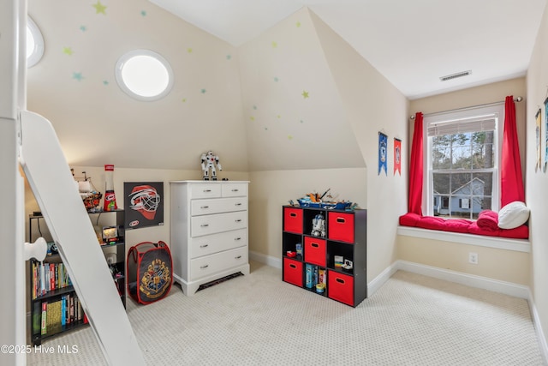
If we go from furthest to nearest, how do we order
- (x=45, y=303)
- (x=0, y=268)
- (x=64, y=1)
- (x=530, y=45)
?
(x=530, y=45), (x=45, y=303), (x=64, y=1), (x=0, y=268)

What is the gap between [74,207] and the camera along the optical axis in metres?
0.63

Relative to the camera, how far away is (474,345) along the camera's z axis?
1.87 metres

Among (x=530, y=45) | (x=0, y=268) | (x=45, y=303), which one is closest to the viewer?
(x=0, y=268)

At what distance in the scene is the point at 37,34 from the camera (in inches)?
63.1

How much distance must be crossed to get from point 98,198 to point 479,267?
409 cm

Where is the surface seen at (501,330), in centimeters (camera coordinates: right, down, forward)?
(189, 122, 205)

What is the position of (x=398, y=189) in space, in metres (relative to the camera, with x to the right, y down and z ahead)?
(1.73, 0.10, 3.43)

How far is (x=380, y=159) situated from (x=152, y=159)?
260cm

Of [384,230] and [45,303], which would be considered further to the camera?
[384,230]

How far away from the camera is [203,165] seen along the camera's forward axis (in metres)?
3.05

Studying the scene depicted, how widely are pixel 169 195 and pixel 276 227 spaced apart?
145 centimetres

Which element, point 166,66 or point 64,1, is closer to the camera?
point 64,1

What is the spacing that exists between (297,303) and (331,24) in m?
2.56

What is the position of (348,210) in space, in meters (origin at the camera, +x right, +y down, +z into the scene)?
(0.75, 0.28, 2.48)

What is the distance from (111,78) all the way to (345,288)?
282 centimetres

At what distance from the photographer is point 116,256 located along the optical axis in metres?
2.46

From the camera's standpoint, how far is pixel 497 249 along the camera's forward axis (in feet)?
8.93

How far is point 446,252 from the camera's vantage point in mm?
3041

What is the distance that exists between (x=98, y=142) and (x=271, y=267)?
252 cm

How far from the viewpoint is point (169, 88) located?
2287 mm

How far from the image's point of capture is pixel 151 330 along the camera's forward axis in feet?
6.64
